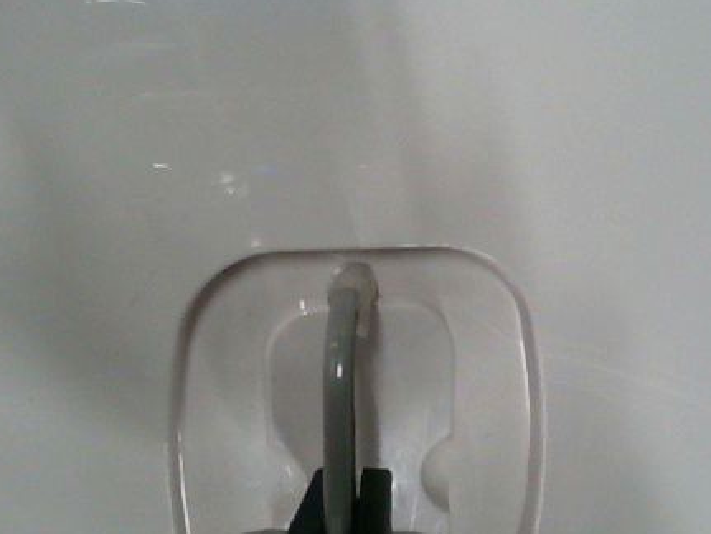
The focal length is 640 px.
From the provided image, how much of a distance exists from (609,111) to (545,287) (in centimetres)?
5.9

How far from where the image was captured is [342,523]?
0.464 feet

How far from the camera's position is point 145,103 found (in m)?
0.175

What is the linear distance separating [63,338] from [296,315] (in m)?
0.063

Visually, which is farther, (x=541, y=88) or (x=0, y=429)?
(x=541, y=88)

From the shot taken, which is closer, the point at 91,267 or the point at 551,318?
the point at 91,267

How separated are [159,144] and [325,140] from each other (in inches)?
1.79

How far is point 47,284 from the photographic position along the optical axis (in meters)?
0.175

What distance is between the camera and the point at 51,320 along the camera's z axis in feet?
0.577

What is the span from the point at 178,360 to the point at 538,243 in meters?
0.115

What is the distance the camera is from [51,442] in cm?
17.7

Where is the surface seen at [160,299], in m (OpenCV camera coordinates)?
(-0.055, 0.009, 0.182)

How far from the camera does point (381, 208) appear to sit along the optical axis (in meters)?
0.190

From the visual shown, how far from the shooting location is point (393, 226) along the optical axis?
0.629 ft

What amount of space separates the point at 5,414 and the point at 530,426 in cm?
15.2

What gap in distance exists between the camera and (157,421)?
0.603 feet

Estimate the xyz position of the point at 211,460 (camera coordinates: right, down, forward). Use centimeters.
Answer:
(-4.1, 5.6, 18.4)

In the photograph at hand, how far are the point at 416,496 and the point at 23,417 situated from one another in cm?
11.2

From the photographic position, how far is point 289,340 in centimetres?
18.3

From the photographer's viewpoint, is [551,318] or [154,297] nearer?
[154,297]

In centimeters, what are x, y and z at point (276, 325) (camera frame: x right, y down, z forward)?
(-2.3, 1.7, 18.5)
